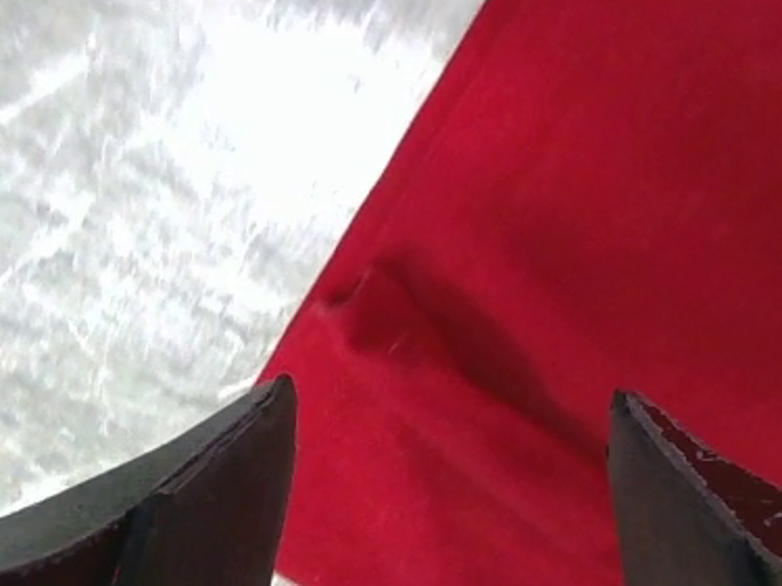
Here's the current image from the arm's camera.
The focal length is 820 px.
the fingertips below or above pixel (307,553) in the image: above
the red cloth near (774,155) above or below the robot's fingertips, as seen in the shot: above
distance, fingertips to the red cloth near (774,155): 11 cm
